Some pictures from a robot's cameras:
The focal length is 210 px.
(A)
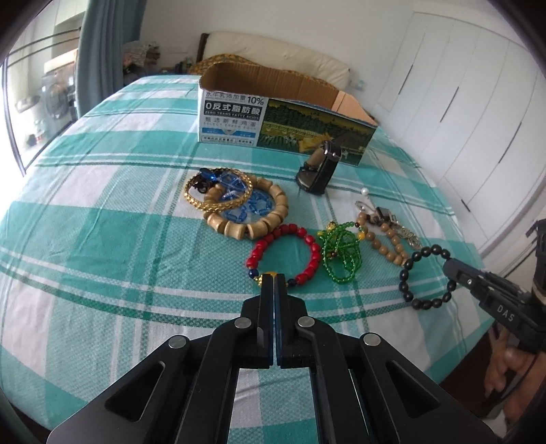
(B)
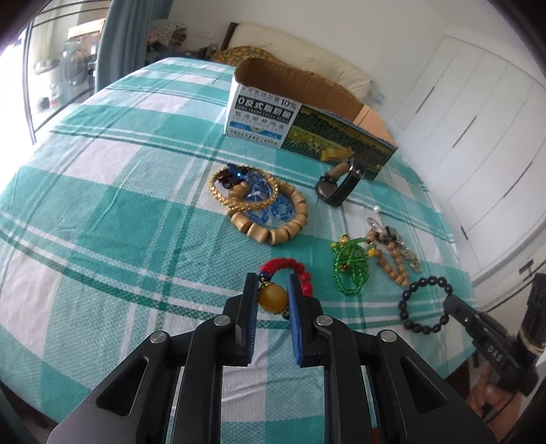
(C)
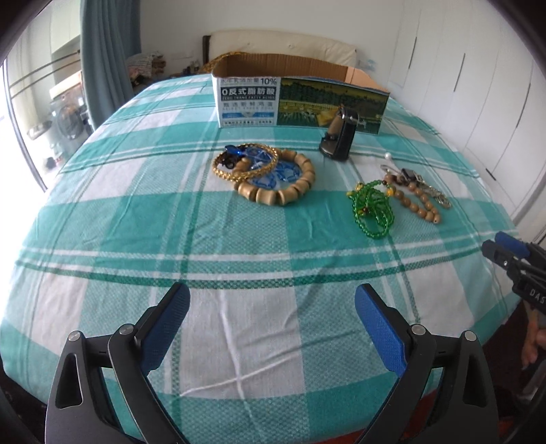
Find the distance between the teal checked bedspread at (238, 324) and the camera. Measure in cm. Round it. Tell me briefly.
The teal checked bedspread at (238, 324) sits about 12 centimetres away.
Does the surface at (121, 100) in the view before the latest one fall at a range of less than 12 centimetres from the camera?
no
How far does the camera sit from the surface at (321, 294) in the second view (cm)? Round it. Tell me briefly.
About 18 centimetres from the camera.
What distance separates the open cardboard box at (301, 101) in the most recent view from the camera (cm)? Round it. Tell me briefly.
Its depth is about 27 centimetres.
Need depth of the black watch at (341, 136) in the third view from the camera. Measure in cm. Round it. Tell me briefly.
That's 21 centimetres.
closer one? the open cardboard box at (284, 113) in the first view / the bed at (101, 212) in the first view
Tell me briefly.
The bed, I think.
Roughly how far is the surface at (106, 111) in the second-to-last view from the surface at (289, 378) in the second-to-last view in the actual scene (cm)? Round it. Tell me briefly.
Around 42 centimetres, point to point.
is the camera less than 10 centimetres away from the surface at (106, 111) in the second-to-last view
no
